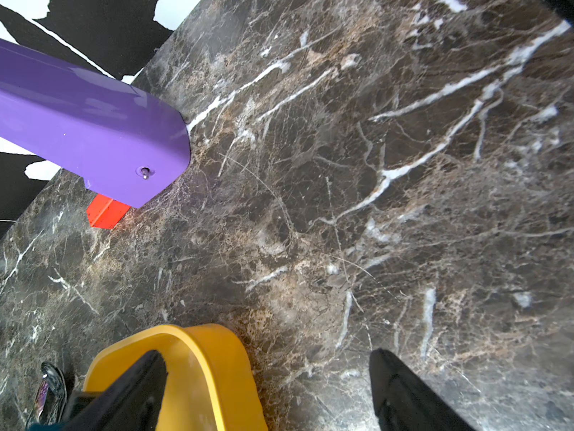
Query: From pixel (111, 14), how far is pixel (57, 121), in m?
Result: 0.224 meters
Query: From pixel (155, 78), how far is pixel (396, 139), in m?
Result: 0.329 meters
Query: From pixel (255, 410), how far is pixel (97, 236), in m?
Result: 0.324 meters
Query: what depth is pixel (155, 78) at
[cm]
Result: 33.2 centimeters
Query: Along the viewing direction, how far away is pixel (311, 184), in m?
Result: 0.219 meters
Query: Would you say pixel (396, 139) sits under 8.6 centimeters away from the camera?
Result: No
